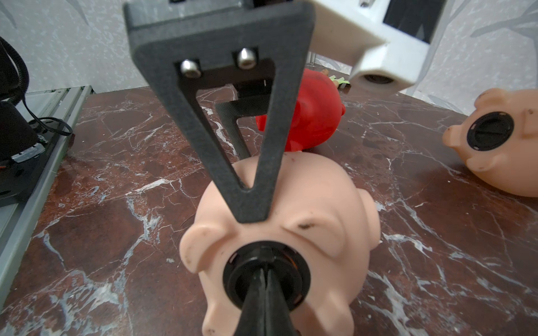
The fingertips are 7.0 cm off the table.
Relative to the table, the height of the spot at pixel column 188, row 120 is 13.5 cm.
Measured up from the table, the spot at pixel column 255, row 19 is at 16.5 cm.
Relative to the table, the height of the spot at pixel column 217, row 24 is 16.4 cm.
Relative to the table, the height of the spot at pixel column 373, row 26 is 16.0 cm.
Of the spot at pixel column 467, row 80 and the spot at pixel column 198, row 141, the spot at pixel column 198, row 141 is higher.
